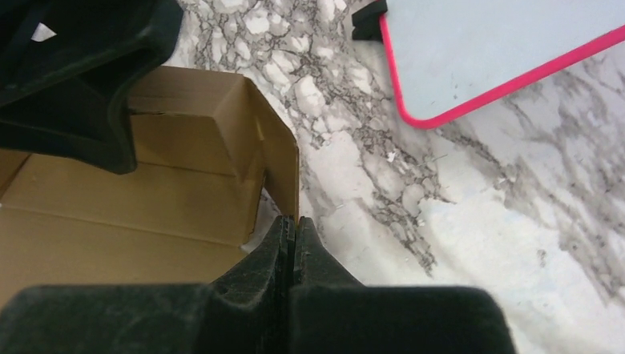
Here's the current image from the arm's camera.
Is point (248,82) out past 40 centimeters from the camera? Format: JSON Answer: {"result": false}
